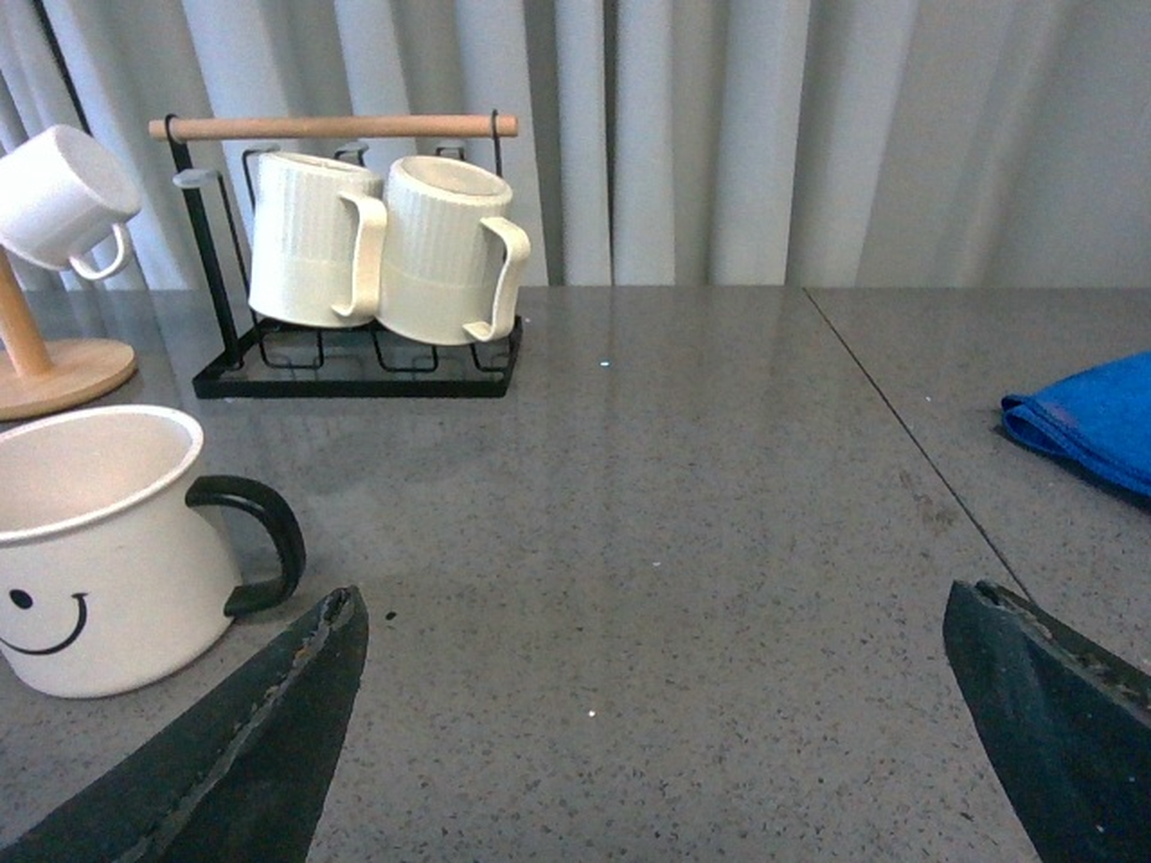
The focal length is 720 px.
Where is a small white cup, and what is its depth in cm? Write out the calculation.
Location: (317, 234)
Endpoints: (313, 326), (323, 159)
Size in pixels = √((323 − 313)² + (326 − 159)²) = 167 px
Actual size ≈ 10.3 cm
Distance = focal length × actual size ÷ size in pixels = 720 × 10.3 ÷ 167 = 44.4 cm
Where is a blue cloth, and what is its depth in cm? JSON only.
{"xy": [1088, 418], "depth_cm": 41.6}
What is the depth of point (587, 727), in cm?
26.9
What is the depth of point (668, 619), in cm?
31.8
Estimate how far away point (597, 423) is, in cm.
47.6
